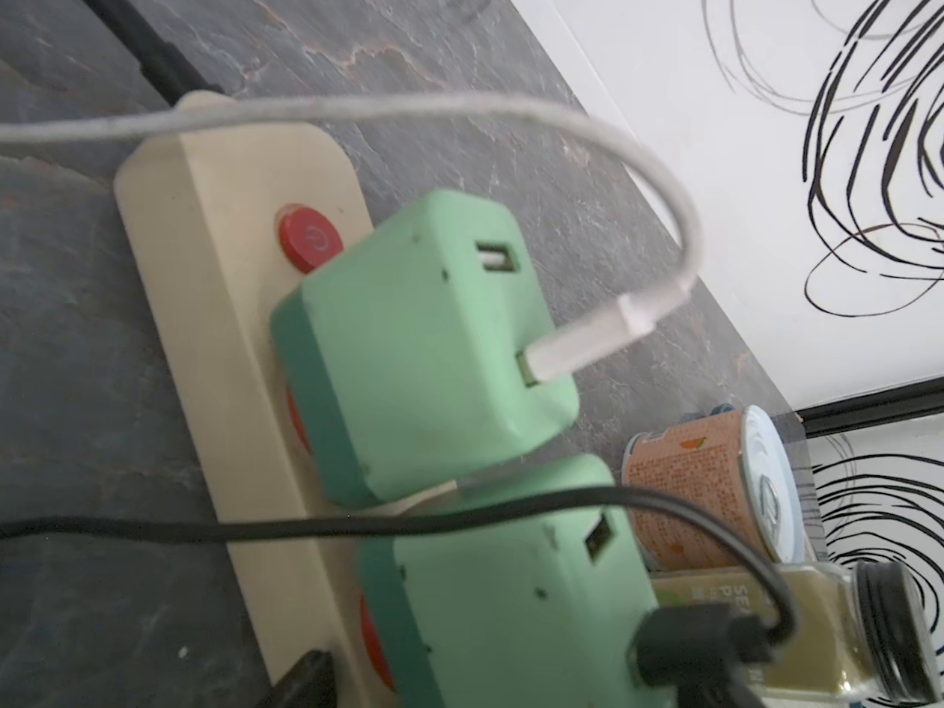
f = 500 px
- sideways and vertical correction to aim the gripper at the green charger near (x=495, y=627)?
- You'd go 0.2 centimetres to the left and 2.2 centimetres up.
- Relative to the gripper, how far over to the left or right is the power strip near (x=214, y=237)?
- My estimate is 5.6 centimetres to the left.
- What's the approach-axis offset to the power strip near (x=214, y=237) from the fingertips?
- That'd be 3.4 centimetres.
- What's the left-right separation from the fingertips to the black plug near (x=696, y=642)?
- I'd say 2.7 centimetres to the right.
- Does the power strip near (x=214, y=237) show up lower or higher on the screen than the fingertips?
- The power strip near (x=214, y=237) is higher in the picture.
